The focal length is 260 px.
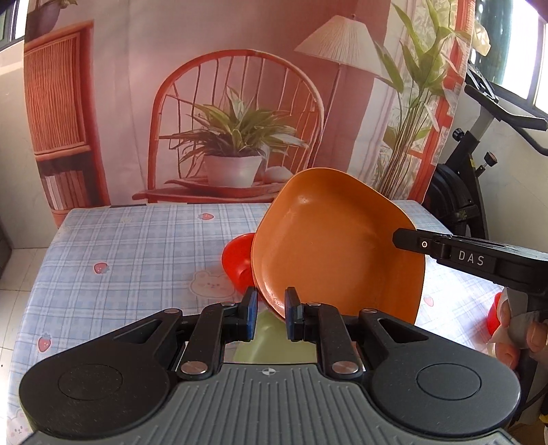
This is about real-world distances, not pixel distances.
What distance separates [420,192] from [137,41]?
965mm

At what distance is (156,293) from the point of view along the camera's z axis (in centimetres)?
33.6

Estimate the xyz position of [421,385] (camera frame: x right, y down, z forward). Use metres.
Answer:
(0.038, 0.038, 0.046)

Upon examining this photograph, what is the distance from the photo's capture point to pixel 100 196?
21.10 inches

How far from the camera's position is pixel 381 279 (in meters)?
0.209

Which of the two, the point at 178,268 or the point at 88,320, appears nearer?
the point at 88,320

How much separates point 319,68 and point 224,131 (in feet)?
0.859

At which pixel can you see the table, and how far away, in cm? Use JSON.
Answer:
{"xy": [136, 246], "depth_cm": 40.0}

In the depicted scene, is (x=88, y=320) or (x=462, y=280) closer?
(x=88, y=320)

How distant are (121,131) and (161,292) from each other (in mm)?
372

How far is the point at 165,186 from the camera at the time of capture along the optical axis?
588 millimetres

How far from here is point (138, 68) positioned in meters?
0.389

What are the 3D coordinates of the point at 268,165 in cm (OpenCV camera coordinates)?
(-0.3, -16.5, 62.7)

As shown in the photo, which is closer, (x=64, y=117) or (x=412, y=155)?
(x=64, y=117)

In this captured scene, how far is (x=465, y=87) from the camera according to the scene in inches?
19.80

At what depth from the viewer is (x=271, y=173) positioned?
64.5 centimetres

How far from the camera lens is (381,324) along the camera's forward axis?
0.277 ft

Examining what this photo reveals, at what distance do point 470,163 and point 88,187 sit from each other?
120.9cm
